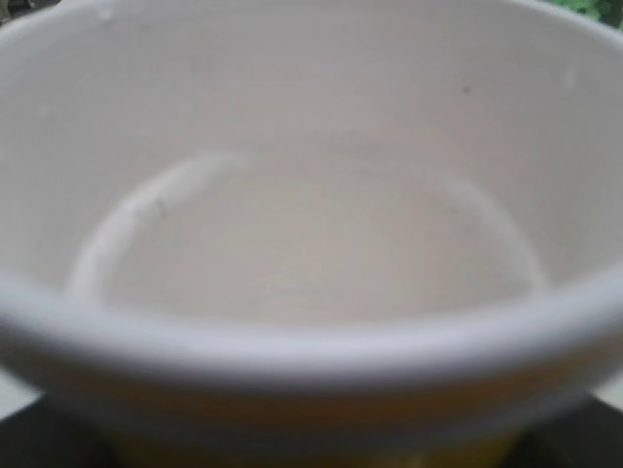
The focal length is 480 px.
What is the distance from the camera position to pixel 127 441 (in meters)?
0.061

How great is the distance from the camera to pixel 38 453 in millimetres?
55

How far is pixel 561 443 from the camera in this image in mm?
58

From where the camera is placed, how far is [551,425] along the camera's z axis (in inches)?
2.48

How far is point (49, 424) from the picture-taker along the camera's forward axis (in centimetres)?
6.3

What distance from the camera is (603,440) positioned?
0.058m

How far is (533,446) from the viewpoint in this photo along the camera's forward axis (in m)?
0.058

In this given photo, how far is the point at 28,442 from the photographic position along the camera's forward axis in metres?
0.058

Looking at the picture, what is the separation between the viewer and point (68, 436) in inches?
2.35
